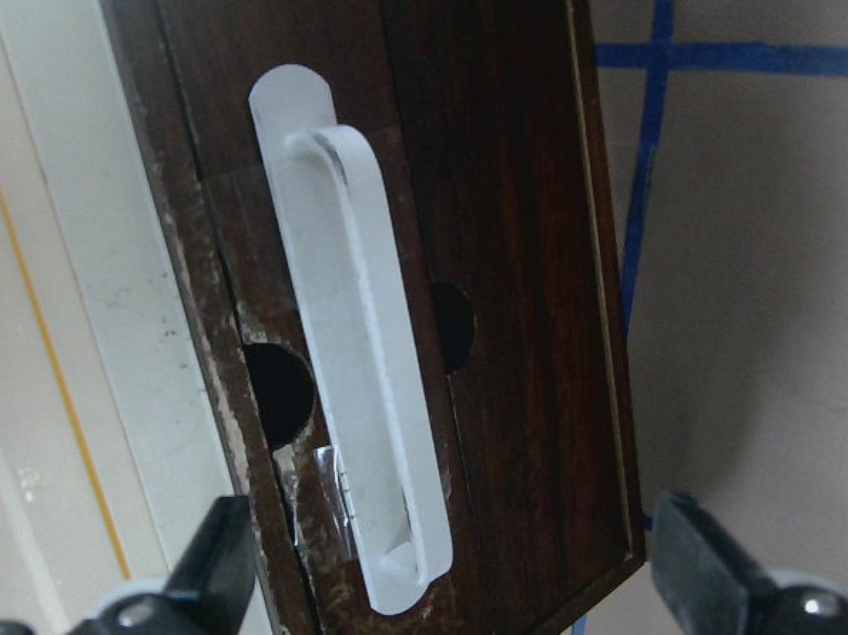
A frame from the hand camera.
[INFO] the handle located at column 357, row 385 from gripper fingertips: 0.089 m.
